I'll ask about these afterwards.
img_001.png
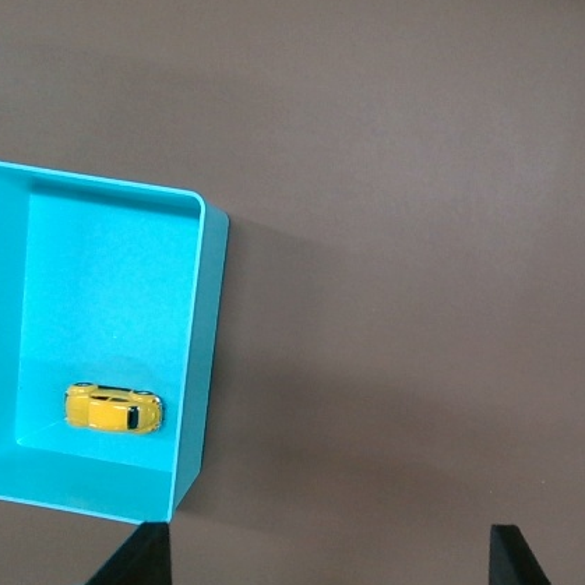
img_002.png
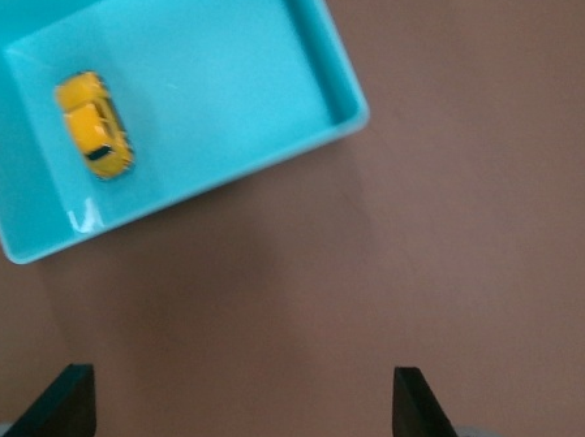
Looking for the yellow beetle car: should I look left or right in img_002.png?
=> left
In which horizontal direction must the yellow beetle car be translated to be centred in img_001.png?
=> right
